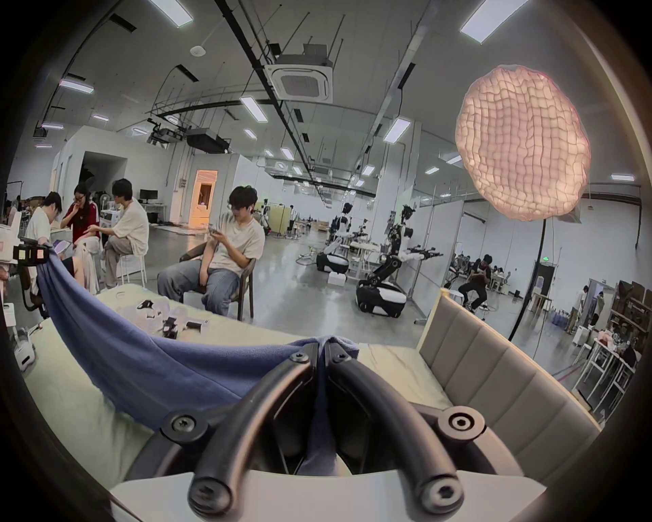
<question>Based on this photo, what's the distance between the spot at pixel (267, 146) and the spot at pixel (399, 135), in metres?</question>
<answer>approximately 5.39 meters</answer>
<question>So which is further, the spot at pixel (290, 268) or the spot at pixel (445, 346)?</question>
<answer>the spot at pixel (290, 268)</answer>
<question>Estimate the distance between the camera and the spot at pixel (267, 146). Use metres.</question>
<answer>approximately 6.68 meters</answer>
<question>More than 3 meters between the camera and the spot at pixel (388, 122)? Yes or no?</question>
<answer>yes</answer>
<question>Taking depth into account, what's the distance between the spot at pixel (445, 346) and the spot at pixel (436, 330), in metres?</question>
<answer>approximately 0.12 meters</answer>
<question>is the spot at pixel (436, 330) behind the spot at pixel (161, 194) depth-wise
Yes or no?</question>
<answer>no</answer>
